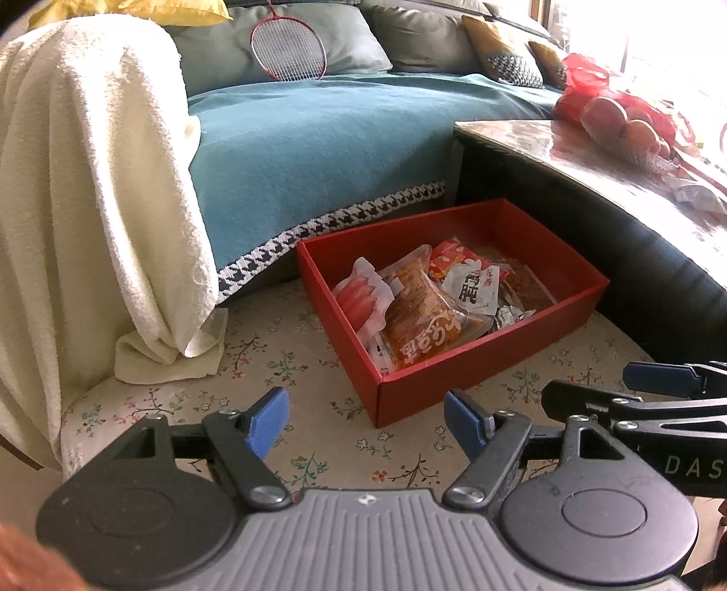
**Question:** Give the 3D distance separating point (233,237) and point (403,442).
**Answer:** About 227 mm

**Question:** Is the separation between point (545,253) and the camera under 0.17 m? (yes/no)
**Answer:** No

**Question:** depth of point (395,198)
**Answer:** About 397 mm

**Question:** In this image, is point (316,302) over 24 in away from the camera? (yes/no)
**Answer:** No

